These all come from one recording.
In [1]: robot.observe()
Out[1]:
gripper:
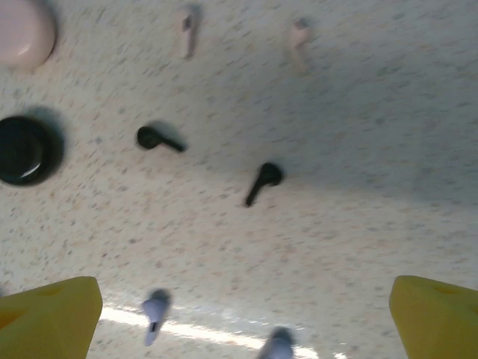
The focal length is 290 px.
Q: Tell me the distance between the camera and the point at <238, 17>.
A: 7.7 inches
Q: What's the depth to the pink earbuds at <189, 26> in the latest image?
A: 7.5 inches
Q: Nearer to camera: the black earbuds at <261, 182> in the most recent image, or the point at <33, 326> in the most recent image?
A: The point at <33, 326> in the most recent image
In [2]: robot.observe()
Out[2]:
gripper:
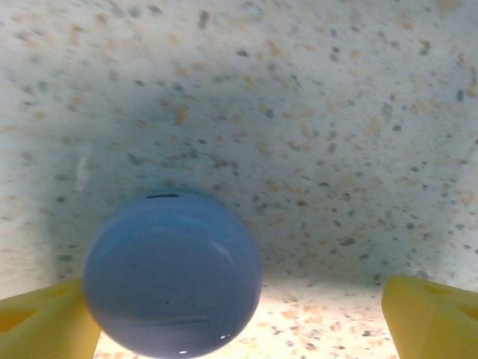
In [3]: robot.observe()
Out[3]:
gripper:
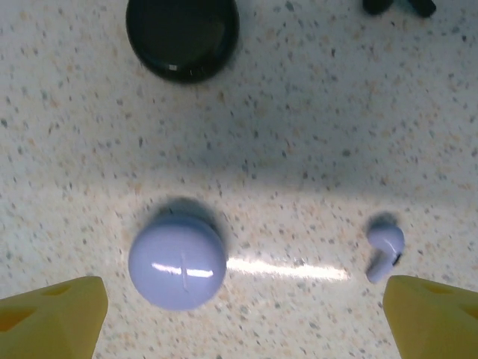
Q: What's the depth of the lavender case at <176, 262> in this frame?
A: 5.5 inches
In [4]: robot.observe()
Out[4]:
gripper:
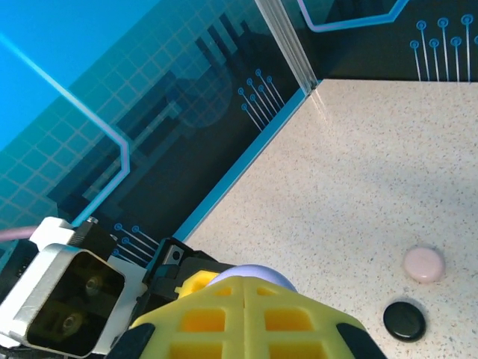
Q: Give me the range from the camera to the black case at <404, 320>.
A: 14.6 inches
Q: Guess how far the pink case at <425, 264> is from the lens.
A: 15.6 inches
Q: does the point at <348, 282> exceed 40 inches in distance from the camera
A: No
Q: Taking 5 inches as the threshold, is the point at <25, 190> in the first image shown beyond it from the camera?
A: Yes
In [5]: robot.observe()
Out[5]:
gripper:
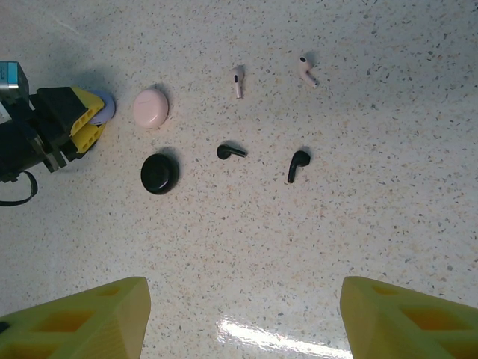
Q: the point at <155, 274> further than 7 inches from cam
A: Yes
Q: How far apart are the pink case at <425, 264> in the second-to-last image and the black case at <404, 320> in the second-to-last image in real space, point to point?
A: 3.2 inches
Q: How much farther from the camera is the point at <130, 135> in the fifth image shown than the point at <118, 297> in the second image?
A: 12.4 inches
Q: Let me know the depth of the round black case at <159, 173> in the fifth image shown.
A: 13.2 inches
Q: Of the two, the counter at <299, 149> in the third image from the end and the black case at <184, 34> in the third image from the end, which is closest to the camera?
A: The black case
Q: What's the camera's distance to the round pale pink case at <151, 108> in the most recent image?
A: 13.7 inches
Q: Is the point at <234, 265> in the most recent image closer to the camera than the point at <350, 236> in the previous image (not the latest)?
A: Yes
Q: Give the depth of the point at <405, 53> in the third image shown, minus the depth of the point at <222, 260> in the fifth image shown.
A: -7.0 inches
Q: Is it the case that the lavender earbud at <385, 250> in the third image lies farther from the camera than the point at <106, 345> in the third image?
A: No
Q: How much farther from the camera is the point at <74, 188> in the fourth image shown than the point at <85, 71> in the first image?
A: 16.5 inches
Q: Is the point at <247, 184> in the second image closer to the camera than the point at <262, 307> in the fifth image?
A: Yes
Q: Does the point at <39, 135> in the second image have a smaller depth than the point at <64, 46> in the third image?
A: Yes
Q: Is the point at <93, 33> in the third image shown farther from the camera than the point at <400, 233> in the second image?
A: Yes
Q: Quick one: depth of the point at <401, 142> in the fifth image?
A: 9.6 inches
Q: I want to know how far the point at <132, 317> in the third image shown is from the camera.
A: 6.6 inches
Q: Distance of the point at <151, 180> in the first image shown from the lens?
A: 7.9 inches
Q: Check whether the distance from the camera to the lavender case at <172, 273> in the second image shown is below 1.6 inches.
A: No
